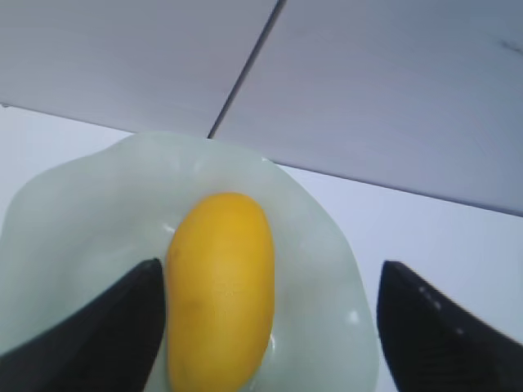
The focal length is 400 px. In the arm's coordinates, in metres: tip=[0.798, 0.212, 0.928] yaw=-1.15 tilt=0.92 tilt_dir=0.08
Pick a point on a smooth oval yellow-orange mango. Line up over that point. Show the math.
Smooth oval yellow-orange mango: at (221, 256)
Going straight down, the gripper lands at: (183, 329)
Offset right in the picture ≈ 0.015 m
Offset up in the picture ≈ 0.037 m
Picture right, in the arm's axes = (cos(yaw), sin(yaw)) = (cos(-1.15), sin(-1.15)) = (0.408, -0.913)
Picture up, in the arm's axes = (-sin(yaw), cos(yaw)) = (0.913, 0.408)
Move = offset right · picture right + offset up · picture up = 0.015 · (0.408, -0.913) + 0.037 · (0.913, 0.408) = (0.040, 0.001) m
New position = tip + move = (0.798, 0.212) + (0.040, 0.001) = (0.838, 0.213) m
Distance to move = √(0.040² + 0.001²) = 0.040 m
Lined up to begin with (within 0.02 m)? 0.040 ≥ 0.02, so no
